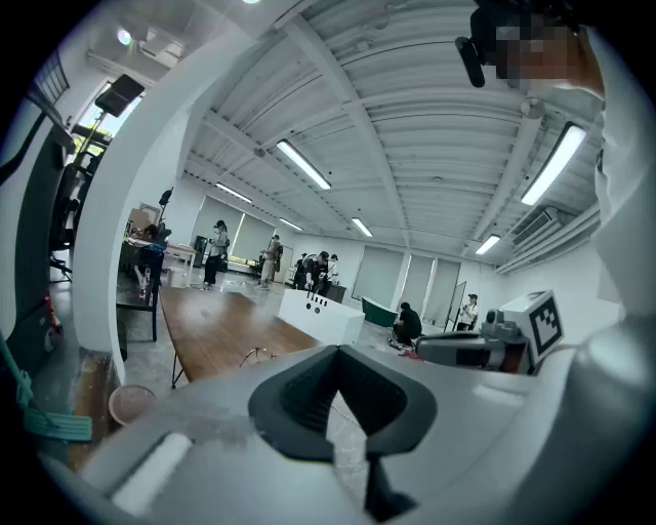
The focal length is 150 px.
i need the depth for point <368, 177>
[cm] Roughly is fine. 250 cm
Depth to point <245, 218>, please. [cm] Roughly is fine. 448 cm
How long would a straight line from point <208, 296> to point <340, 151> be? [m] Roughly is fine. 2.48 m
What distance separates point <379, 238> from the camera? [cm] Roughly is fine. 455 cm
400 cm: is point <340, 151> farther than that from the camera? No
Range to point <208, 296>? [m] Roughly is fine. 0.81 m
